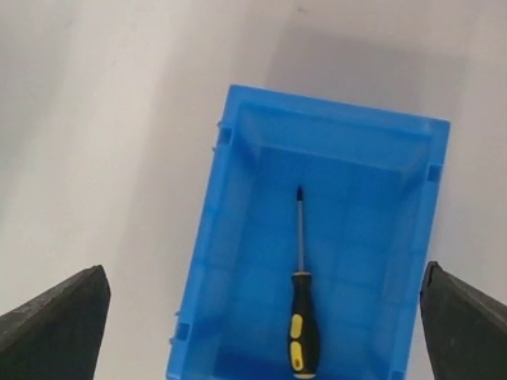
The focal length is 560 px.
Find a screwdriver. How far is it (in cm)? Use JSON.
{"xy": [302, 314], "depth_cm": 44.9}
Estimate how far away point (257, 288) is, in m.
0.473
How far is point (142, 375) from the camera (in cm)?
47.7
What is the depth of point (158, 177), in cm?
50.1
